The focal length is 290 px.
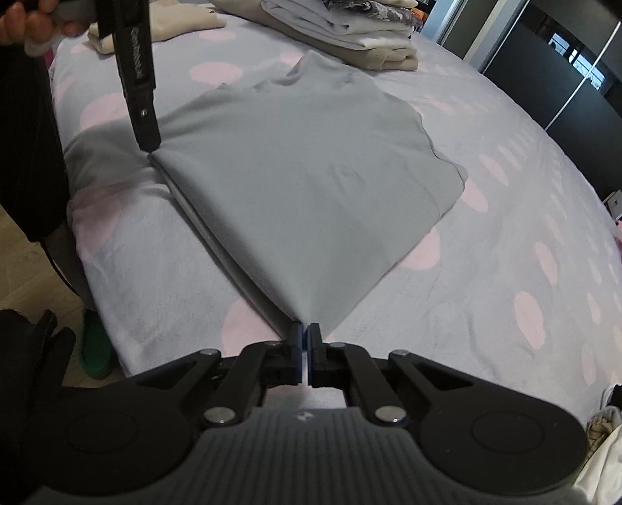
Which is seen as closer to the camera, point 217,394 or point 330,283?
point 217,394

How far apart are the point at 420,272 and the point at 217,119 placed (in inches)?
9.14

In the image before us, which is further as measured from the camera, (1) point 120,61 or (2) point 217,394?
(1) point 120,61

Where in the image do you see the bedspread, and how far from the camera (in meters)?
(485,291), 0.247 meters

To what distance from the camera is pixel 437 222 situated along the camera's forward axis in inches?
10.67

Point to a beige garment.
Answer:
[175,23]

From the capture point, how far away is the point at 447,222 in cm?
27.8

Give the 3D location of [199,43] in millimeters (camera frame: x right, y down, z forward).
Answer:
(-183, -371, 374)

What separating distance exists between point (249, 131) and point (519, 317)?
334 mm

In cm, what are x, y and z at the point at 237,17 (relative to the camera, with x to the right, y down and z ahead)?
(-16.3, -57.5, 50.0)

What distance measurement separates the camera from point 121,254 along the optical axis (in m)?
0.18

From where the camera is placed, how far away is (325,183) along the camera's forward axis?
0.24 meters

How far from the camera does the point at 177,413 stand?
2.09 inches

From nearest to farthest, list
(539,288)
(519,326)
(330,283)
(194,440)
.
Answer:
1. (194,440)
2. (330,283)
3. (519,326)
4. (539,288)

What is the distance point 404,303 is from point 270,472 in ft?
0.63

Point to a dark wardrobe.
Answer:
(563, 89)

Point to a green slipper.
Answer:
[95,349]

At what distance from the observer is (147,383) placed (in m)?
0.07

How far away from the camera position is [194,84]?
30.0 centimetres

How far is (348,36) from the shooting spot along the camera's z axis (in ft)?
1.31

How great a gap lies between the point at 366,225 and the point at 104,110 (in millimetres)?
322
